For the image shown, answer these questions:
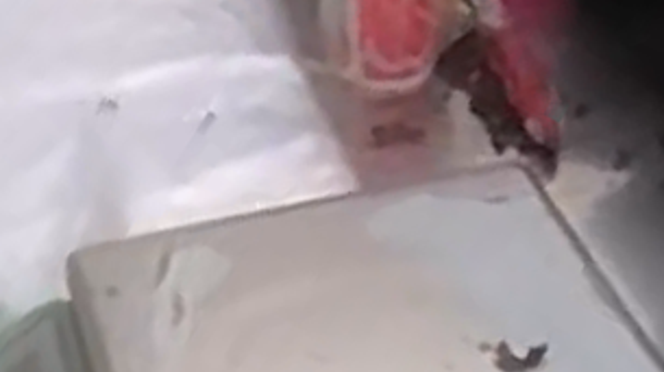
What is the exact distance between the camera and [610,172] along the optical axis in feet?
3.11

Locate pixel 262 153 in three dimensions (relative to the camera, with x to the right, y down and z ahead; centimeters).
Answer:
(-4.1, -1.9, 88.5)

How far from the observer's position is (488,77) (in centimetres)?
95.6

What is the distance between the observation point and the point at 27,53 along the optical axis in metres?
1.00

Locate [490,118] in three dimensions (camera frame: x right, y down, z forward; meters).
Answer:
(0.096, -0.041, 0.932)

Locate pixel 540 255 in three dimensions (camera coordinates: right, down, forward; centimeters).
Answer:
(9.3, 3.1, 69.0)

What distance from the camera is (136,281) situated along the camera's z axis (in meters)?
0.67

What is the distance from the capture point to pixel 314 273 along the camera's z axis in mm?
681

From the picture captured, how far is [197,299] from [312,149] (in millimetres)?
234

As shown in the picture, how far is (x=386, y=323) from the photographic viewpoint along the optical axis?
662 millimetres

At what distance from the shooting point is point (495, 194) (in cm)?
73.5

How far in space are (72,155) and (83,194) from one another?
4.3 centimetres

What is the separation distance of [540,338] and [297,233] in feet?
0.40

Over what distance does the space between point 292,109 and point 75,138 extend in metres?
0.13

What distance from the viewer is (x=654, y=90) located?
3.040 feet

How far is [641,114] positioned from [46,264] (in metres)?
0.37

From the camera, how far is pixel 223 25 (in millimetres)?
1010
